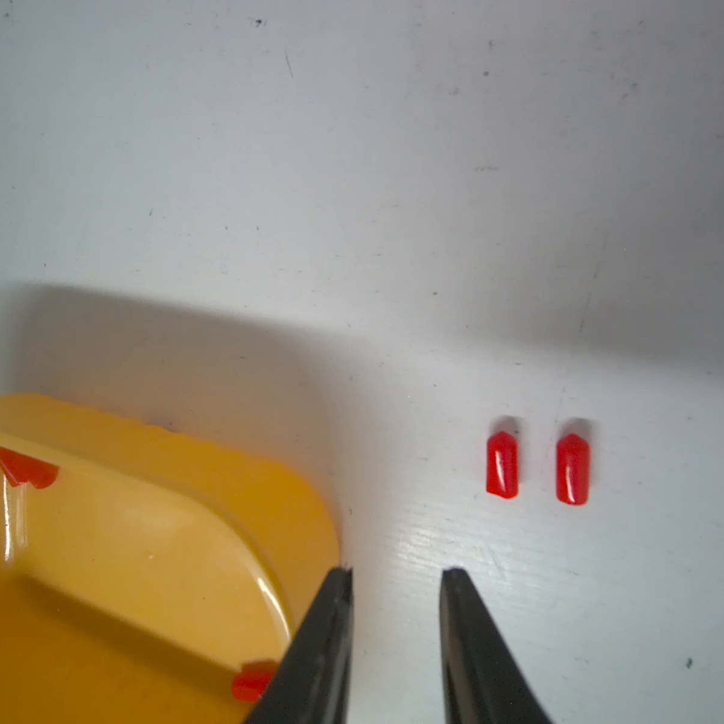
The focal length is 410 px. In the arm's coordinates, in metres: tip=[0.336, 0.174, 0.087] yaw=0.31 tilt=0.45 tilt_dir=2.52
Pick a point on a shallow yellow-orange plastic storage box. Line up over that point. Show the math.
Shallow yellow-orange plastic storage box: pixel (89, 599)
Going straight down, the gripper lands at: (441, 467)
Gap right in the picture ≈ -0.205 m
Gap up in the picture ≈ -0.097 m
Picture right, in the arm's axes = (cos(yaw), sin(yaw)) = (cos(0.31), sin(0.31)) = (0.952, 0.305)
Picture up, in the arm's axes = (-sin(yaw), cos(yaw)) = (-0.305, 0.952)
Move = gap right * picture right + gap up * picture up = -0.205 * (0.952, 0.305) + (-0.097) * (-0.305, 0.952) = (-0.166, -0.155) m
Goal = tip + move = (0.336, 0.174) + (-0.166, -0.155) = (0.170, 0.019) m
Distance to move = sqrt((-0.166)^2 + (-0.155)^2) = 0.227 m
Already lined up (within 0.02 m)? 0.227 >= 0.02, so no
